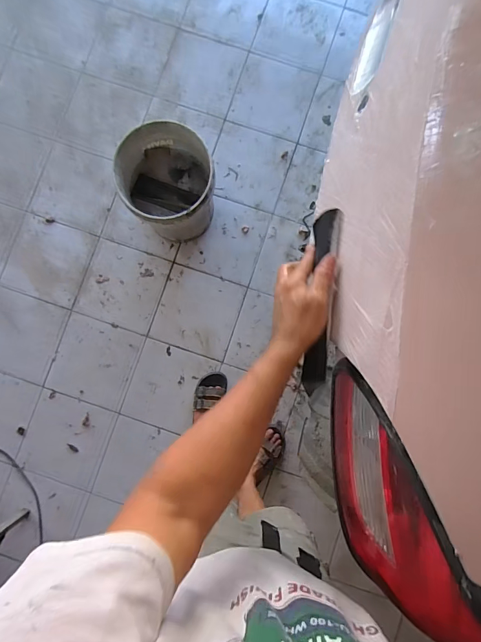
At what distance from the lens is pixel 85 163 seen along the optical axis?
1427mm

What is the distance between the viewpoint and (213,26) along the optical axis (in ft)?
4.79

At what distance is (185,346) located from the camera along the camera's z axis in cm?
136.7

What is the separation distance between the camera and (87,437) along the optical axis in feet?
4.41

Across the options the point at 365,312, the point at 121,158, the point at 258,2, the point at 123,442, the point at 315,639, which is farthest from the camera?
the point at 258,2

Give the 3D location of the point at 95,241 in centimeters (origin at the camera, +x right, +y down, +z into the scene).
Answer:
(-55.8, -30.4, 140.0)

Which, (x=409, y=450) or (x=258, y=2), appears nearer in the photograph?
(x=409, y=450)

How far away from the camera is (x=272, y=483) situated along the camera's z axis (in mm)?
1315

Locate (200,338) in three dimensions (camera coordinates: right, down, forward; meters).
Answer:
(-0.150, 0.067, 1.370)

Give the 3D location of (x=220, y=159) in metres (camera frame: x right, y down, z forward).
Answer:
(-0.077, -0.631, 1.425)

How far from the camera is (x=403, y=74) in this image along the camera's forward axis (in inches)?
16.65

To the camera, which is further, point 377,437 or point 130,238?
point 130,238

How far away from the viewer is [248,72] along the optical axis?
4.753 feet

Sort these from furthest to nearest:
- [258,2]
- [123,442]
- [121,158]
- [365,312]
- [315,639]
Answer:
[258,2], [123,442], [121,158], [365,312], [315,639]

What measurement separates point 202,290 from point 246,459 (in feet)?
3.33

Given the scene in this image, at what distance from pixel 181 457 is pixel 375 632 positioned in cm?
24.2

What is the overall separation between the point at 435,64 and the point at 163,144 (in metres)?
1.00

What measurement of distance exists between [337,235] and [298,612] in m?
0.42

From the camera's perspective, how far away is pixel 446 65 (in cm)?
36.1

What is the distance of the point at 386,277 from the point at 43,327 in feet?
4.35

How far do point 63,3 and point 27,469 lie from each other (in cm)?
182.3

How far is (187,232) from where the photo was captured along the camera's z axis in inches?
52.52
